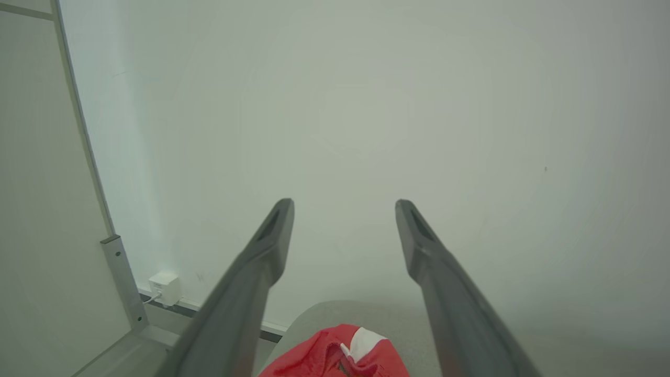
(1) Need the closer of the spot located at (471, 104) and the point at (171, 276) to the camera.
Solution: spot located at (471, 104)
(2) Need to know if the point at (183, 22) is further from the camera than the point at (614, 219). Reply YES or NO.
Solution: YES
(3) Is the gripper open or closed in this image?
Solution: The gripper is open, with a clear gap between its two fingers.
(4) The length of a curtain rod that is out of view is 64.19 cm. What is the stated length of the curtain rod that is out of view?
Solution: 64.19 cm
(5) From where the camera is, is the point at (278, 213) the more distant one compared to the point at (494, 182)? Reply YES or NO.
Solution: NO
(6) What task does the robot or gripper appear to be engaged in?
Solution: Possibly picking up red fabric
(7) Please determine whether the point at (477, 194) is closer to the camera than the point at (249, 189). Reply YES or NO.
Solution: YES
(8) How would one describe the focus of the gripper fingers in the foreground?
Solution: Somewhat blurred
